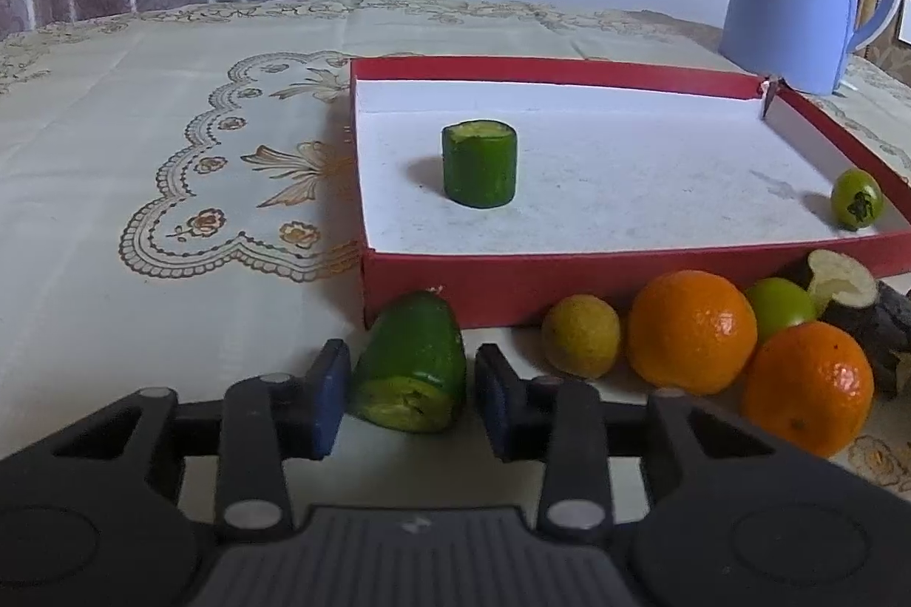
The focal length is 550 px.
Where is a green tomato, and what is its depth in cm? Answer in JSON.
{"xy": [857, 199], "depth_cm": 23.2}
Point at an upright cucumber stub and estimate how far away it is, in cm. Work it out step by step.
Location: (480, 165)
Edges: (443, 164), (517, 164)
Size in the image = 517 − 443 = 74 px
Actual size ≈ 3.2 cm
Depth = focal length × actual size ÷ size in the image = 550 × 3.2 ÷ 74 = 23.8 cm
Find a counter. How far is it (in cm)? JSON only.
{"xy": [62, 236], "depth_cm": 21.5}
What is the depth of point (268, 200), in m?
0.244
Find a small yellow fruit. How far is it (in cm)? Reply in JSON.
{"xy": [581, 336], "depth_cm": 15.7}
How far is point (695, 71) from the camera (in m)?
0.336
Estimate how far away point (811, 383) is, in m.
0.119
